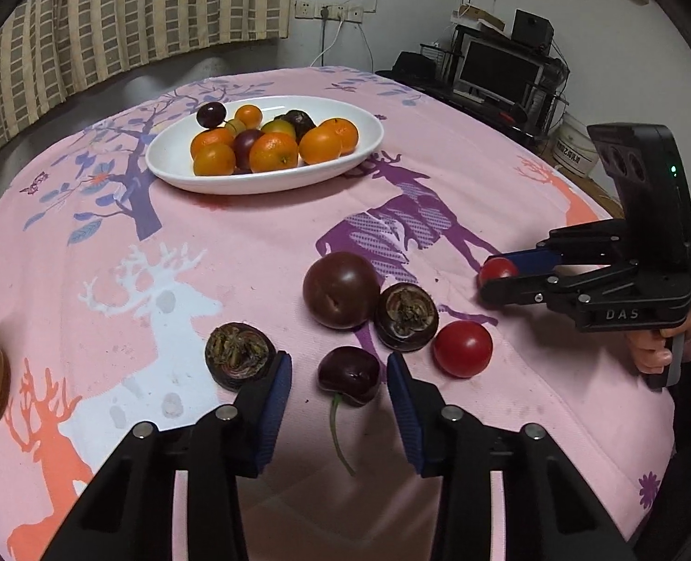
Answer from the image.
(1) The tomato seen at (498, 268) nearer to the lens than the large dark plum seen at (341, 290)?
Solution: No
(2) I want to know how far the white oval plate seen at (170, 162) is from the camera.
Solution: The camera is separated from the white oval plate seen at (170, 162) by 24 cm.
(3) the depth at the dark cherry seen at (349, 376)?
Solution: Along the camera's viewing axis, the dark cherry seen at (349, 376) is 12 cm out.
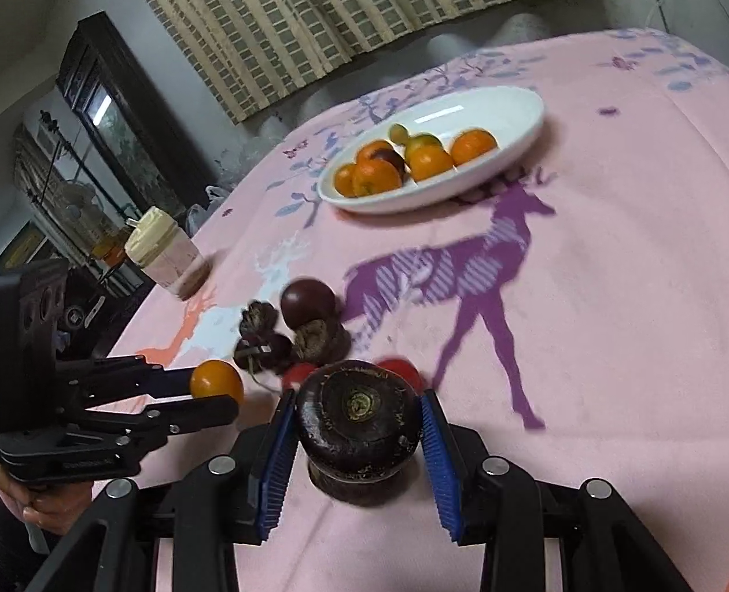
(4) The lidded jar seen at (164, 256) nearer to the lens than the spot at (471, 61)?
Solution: Yes
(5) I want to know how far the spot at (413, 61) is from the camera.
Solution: The camera is separated from the spot at (413, 61) by 98 cm.
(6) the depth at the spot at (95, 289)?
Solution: Along the camera's viewing axis, the spot at (95, 289) is 336 cm out.
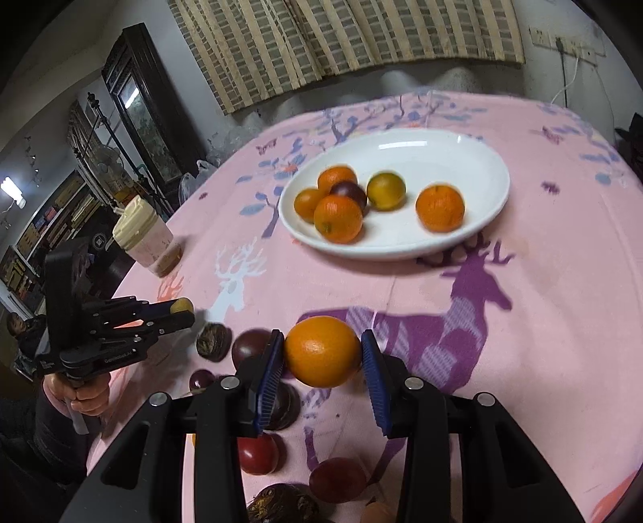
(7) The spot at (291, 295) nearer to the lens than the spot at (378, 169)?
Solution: Yes
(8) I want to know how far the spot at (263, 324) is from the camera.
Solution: The camera is separated from the spot at (263, 324) by 21 cm.
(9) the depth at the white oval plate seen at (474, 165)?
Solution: Along the camera's viewing axis, the white oval plate seen at (474, 165) is 22 cm out.
